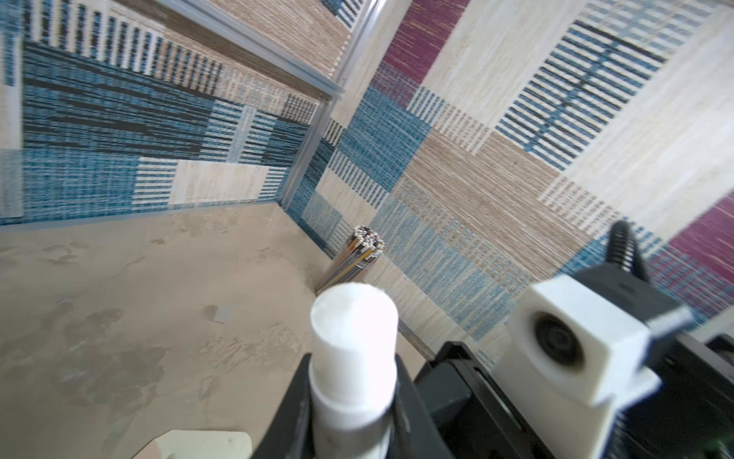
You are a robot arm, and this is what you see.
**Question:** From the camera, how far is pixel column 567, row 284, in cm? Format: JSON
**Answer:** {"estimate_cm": 9.7}

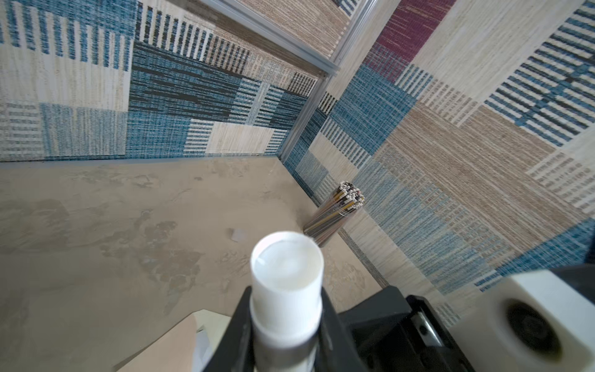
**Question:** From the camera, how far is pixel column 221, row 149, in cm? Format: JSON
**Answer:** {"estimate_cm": 70.1}

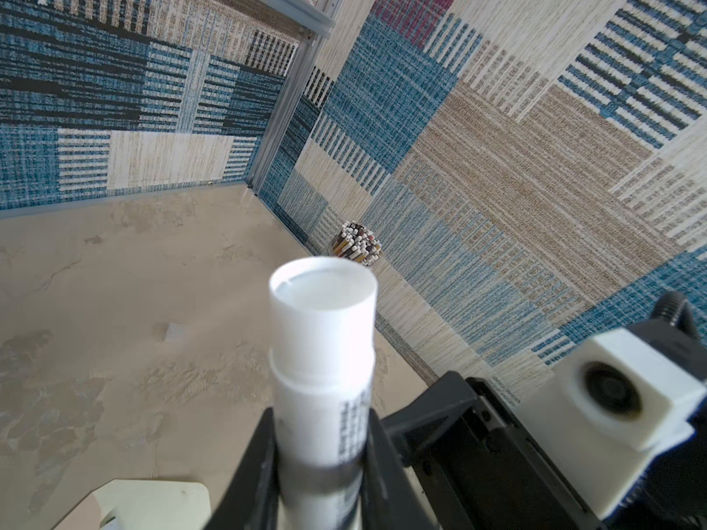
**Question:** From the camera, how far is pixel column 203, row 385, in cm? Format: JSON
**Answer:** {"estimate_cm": 38.5}

